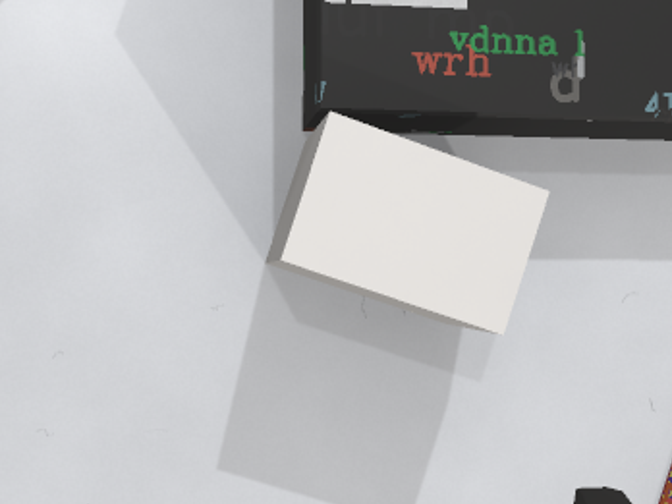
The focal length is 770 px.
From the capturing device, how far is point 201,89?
0.604ft

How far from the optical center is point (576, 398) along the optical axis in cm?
19.9

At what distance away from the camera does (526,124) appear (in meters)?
0.182

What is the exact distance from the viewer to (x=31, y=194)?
0.578 ft

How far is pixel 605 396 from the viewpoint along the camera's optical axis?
0.657 ft

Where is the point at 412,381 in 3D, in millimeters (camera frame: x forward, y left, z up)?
(191, -19, -32)

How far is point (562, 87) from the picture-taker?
0.175 meters

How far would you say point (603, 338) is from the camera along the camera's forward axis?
201 millimetres

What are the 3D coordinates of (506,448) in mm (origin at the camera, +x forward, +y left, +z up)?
(195, -43, -50)

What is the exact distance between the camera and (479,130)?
188mm
